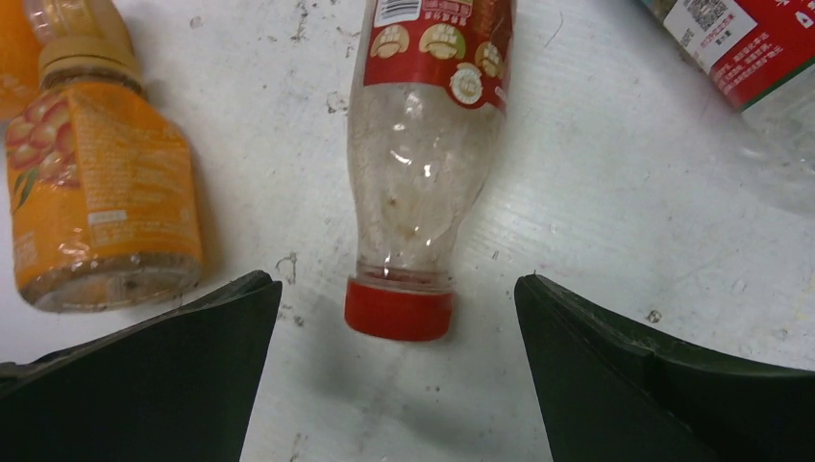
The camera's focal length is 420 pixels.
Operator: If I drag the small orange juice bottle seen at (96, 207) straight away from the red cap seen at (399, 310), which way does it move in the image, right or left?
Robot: Left.
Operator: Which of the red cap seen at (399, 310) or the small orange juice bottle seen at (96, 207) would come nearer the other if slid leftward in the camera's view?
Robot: The red cap.
